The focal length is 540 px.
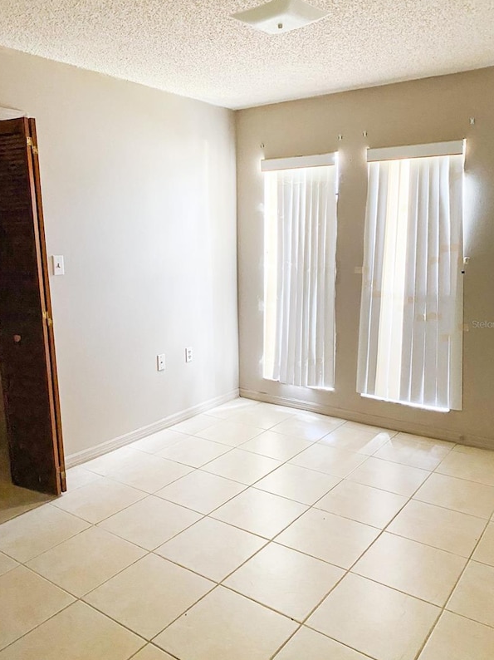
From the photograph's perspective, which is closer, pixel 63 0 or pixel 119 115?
pixel 63 0

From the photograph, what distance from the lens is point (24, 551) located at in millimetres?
2367

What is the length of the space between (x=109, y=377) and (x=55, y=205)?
42.4 inches

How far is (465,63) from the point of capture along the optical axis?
302 centimetres

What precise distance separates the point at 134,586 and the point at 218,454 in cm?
130

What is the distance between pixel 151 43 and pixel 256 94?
122cm

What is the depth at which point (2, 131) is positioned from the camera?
8.60 feet

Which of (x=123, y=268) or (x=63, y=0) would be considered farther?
(x=123, y=268)

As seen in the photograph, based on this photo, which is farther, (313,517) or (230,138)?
(230,138)

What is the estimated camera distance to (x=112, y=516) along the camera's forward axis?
265 centimetres

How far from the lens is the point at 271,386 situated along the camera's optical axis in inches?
170

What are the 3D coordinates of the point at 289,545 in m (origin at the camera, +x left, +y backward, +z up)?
(-0.19, -2.39, -0.95)

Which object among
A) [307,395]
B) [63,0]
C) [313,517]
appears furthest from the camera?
[307,395]

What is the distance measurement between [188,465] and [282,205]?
1990 millimetres

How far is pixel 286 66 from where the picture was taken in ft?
10.0

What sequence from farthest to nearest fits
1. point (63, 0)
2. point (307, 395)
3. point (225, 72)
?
1. point (307, 395)
2. point (225, 72)
3. point (63, 0)

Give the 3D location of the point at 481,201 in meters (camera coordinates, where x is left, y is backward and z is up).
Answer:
(-1.40, -3.21, 0.76)

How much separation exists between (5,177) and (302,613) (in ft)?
7.78

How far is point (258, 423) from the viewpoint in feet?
12.8

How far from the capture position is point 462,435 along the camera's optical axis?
3464mm

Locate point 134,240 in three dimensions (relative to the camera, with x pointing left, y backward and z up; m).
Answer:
(0.71, -3.44, 0.57)

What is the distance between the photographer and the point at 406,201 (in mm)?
3436

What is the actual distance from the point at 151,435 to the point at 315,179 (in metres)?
2.12
